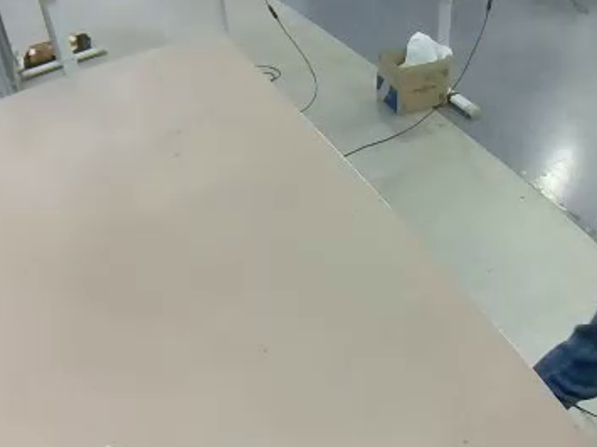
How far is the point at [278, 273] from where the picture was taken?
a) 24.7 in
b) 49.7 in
a) 24.7 in
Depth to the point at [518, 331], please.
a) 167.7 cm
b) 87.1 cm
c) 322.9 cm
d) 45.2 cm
a) 167.7 cm
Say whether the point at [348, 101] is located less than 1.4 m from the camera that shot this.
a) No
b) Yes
a) No
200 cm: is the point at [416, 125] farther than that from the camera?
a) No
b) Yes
b) Yes
